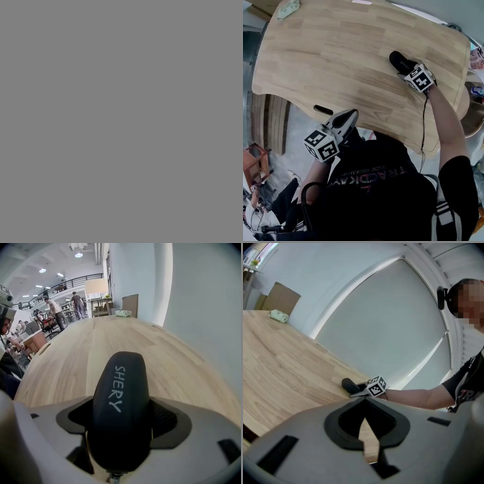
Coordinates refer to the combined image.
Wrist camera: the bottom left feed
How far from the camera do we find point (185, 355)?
7.31 inches

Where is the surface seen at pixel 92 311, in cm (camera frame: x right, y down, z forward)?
(-59.1, -109.2, 123.5)

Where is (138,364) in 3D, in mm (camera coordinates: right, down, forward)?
(30, 2, 115)

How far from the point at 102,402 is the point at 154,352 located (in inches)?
7.47

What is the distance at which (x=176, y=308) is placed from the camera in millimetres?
362

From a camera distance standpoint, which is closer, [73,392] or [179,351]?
[73,392]

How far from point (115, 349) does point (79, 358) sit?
0.112 meters

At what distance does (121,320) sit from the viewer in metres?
0.507

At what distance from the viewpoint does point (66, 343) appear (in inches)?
11.17

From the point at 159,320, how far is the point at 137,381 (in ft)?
2.169

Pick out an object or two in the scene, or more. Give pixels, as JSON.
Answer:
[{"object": "white wall", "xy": [214, 313]}]

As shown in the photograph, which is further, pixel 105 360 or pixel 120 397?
pixel 105 360

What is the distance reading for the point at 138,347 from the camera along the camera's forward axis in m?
0.221

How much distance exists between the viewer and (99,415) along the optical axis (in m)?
0.077

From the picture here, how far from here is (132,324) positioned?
0.420 meters

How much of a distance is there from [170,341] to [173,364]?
0.142 metres

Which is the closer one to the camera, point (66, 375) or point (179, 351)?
point (66, 375)

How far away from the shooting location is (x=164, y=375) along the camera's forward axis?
14.0 centimetres
